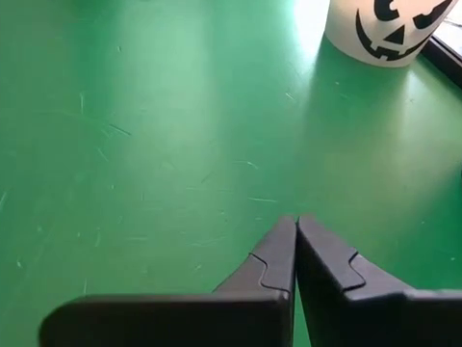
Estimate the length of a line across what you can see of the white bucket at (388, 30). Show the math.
Actual span ≈ 11.0 cm
Edges: (324, 33), (432, 33)
Span in the image = 432 − 324 = 108 px
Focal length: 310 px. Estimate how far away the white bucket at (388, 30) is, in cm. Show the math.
Distance from the camera = focal length × actual span / span in the image = 310 × 11.0 / 108 = 31.6 cm
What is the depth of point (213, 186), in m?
0.20
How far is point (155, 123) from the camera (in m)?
0.22
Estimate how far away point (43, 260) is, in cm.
15.0
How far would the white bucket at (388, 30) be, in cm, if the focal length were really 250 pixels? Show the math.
Distance from the camera = focal length × actual span / span in the image = 250 × 11.0 / 108 = 25.5 cm
